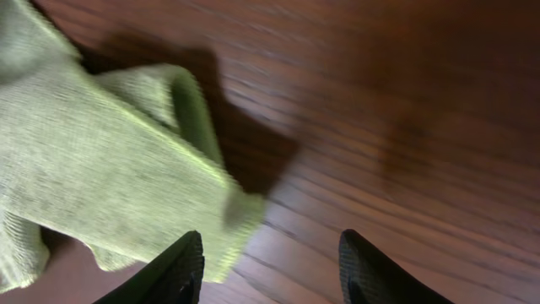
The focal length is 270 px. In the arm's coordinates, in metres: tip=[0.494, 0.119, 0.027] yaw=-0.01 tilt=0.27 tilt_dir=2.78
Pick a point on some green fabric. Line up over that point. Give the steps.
Green fabric: at (115, 178)
Where the gripper would land: (287, 201)
Gap right in the picture ≈ -0.073 m
Gap up in the picture ≈ 0.012 m
Picture right, in the arm's axes = (cos(yaw), sin(yaw)) = (cos(-0.01), sin(-0.01)) = (1.000, -0.010)
Picture up, in the arm's axes = (-sin(yaw), cos(yaw)) = (0.010, 1.000)
Move = gap right × picture right + gap up × picture up = -0.073 × (1.000, -0.010) + 0.012 × (0.010, 1.000) = (-0.073, 0.013) m
New position = tip + move = (0.494, 0.119) + (-0.073, 0.013) = (0.421, 0.132) m
Distance to move = √((-0.073)² + 0.013²) = 0.074 m
Lined up before moving (within 0.02 m)? 0.074 ≥ 0.02, so no
